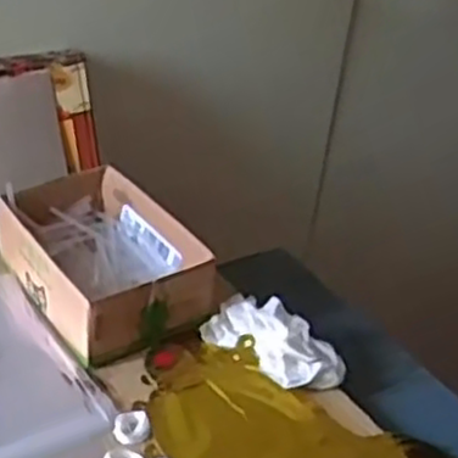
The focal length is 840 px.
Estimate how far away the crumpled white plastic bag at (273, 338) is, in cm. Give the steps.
Opposite edges: (220, 307), (344, 379)
True span ≈ 11.7 cm
Apparent span = √((344 − 220)² + (379 − 307)²) = 143 px
Depth = focal length × true span ÷ apparent span = 840 × 11.7 ÷ 143 = 68.7 cm
